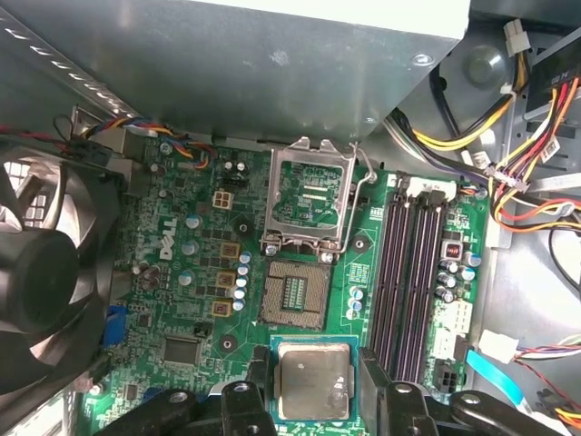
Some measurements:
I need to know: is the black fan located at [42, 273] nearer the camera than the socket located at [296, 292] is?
Yes.
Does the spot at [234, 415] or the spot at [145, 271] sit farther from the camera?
The spot at [145, 271].
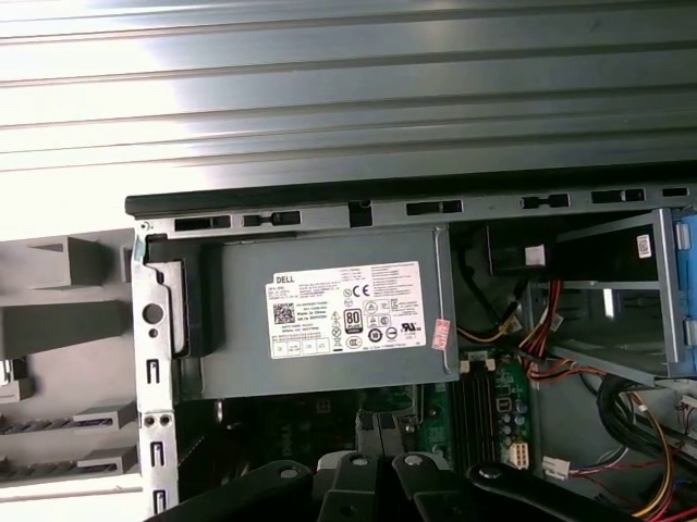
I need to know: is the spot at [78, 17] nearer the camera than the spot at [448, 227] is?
No.
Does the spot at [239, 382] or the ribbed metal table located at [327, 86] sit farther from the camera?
The ribbed metal table located at [327, 86].
